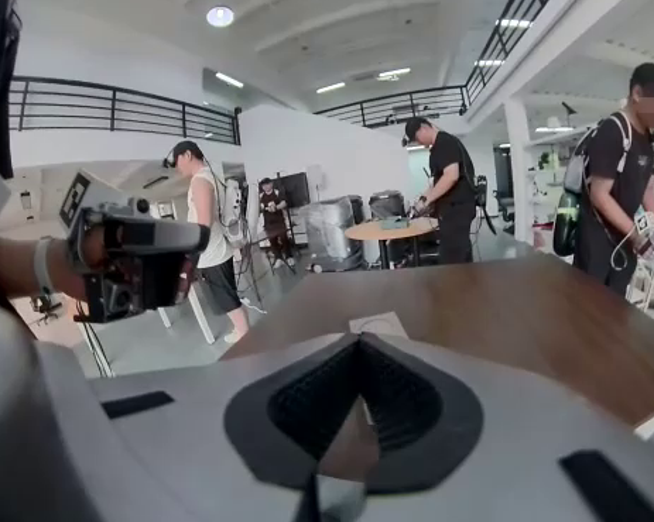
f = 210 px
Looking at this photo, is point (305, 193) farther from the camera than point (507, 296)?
Yes.
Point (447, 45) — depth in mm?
About 3555 mm.
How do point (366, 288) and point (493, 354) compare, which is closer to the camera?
Point (493, 354).
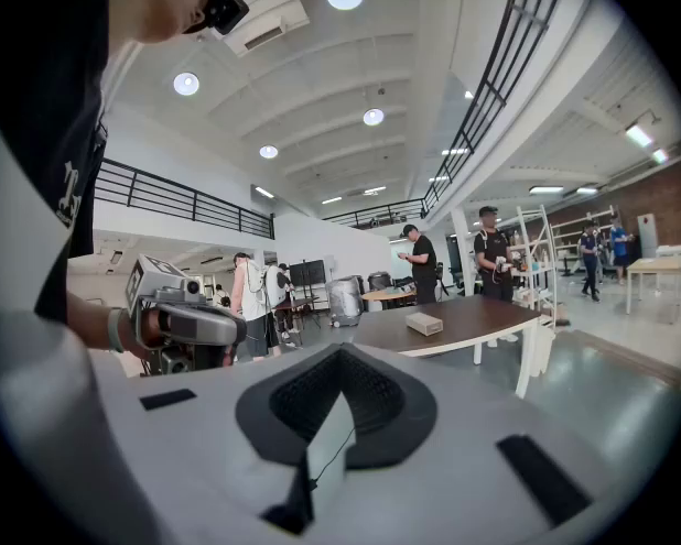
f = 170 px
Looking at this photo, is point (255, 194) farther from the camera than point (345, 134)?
Yes.
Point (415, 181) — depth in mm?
About 6622 mm.
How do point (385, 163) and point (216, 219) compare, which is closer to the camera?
Point (216, 219).
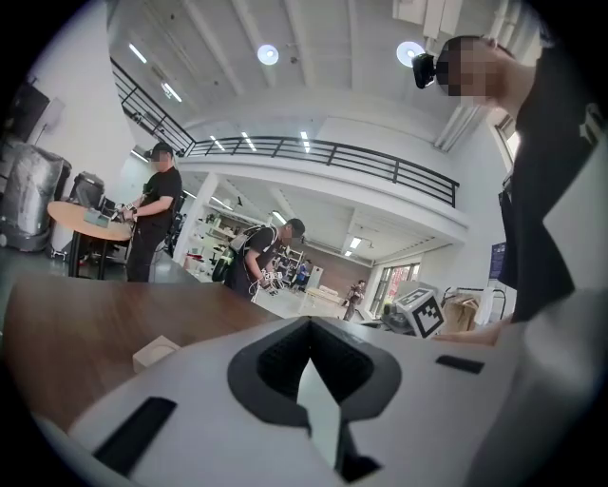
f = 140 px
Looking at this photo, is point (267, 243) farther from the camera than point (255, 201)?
No.
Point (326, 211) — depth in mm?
About 3623 mm.
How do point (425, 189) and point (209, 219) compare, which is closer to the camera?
Point (425, 189).
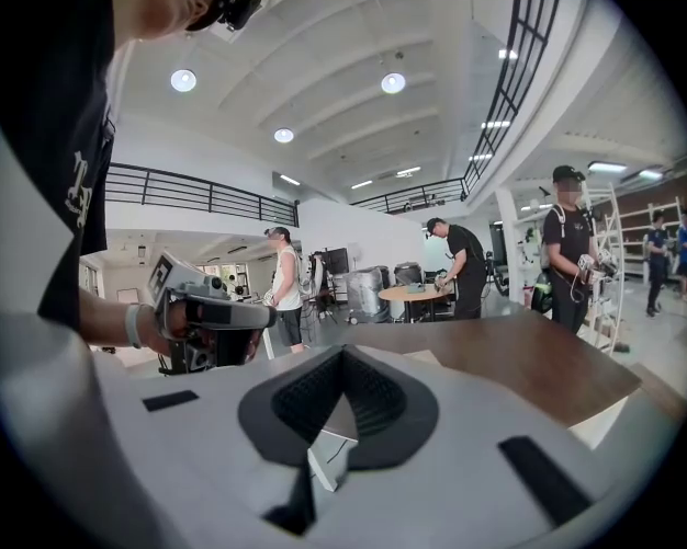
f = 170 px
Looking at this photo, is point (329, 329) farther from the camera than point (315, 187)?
No.
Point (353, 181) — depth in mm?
About 7725 mm.
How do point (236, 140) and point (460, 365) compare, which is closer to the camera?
Point (460, 365).
